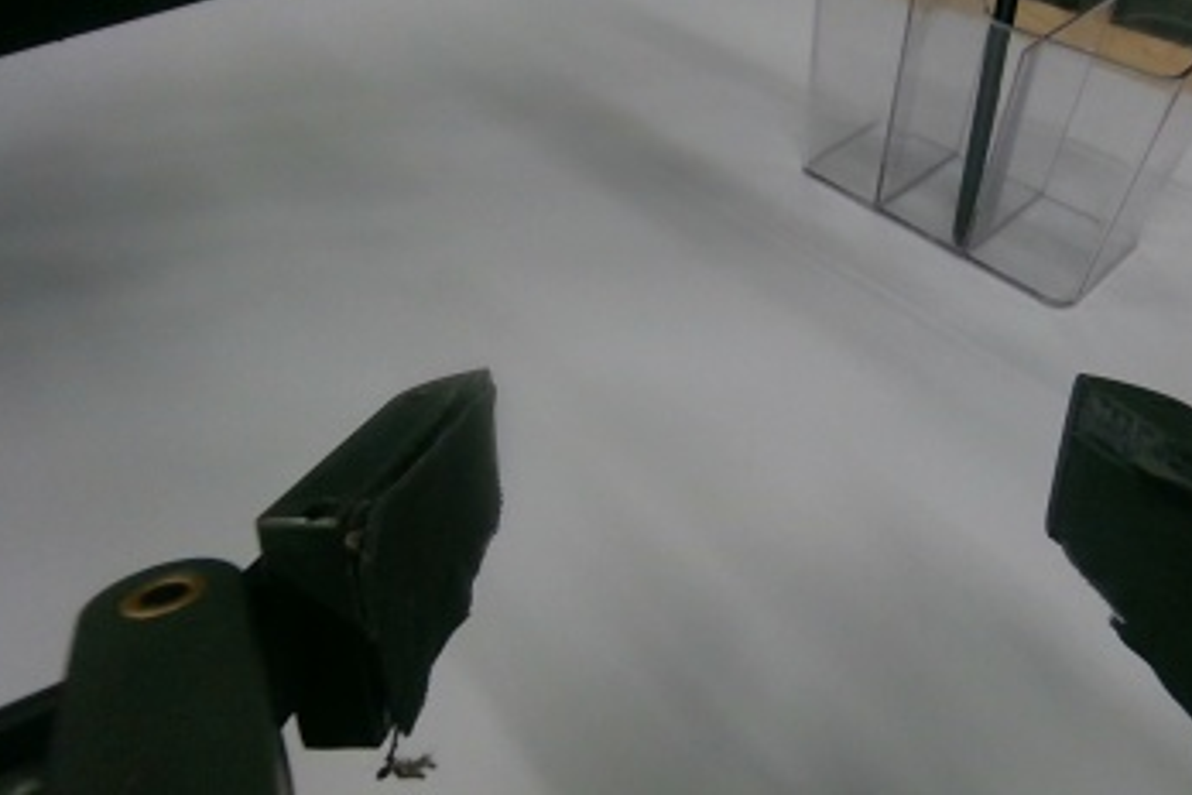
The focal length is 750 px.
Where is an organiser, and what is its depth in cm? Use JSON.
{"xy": [895, 73], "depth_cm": 25.9}
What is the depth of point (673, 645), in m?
0.19
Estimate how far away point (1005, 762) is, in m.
0.17
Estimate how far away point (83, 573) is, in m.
0.21
